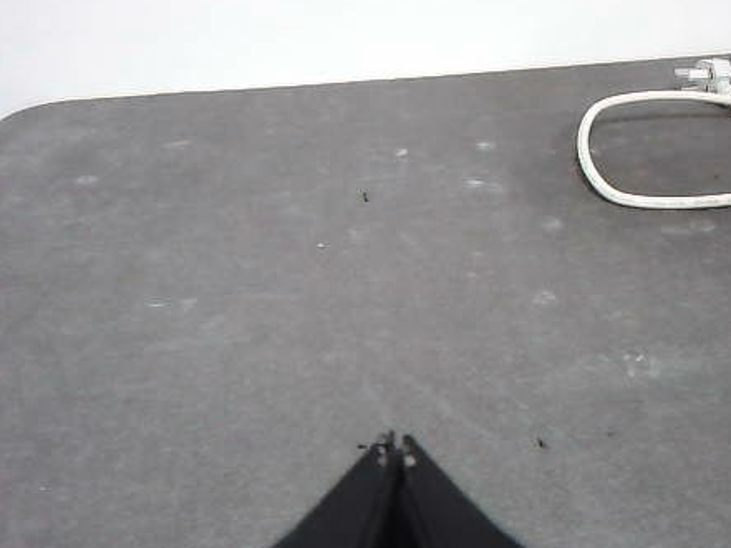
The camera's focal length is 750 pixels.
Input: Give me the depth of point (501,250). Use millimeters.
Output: 439 millimeters
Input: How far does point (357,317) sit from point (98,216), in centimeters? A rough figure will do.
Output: 23 centimeters
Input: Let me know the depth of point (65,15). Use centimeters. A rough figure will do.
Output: 72 centimeters
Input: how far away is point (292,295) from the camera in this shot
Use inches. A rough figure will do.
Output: 16 inches
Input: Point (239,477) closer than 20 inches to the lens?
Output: Yes
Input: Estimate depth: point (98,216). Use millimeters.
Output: 526 millimeters
